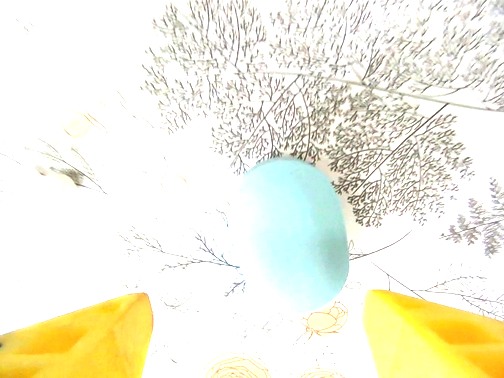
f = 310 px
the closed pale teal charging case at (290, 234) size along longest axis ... 60 mm
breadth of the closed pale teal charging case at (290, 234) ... 40 mm
